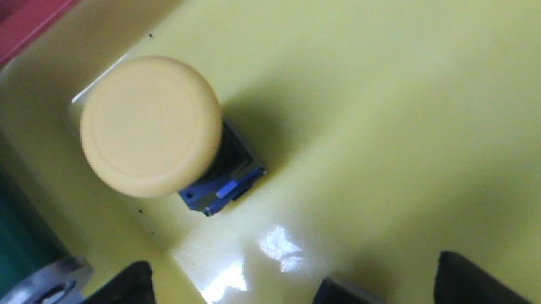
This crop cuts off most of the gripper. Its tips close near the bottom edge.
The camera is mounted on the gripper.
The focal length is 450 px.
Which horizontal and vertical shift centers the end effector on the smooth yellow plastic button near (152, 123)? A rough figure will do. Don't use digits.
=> left by forty-one millimetres, up by thirty-nine millimetres
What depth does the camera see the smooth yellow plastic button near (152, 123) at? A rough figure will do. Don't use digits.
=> one hundred twenty-three millimetres
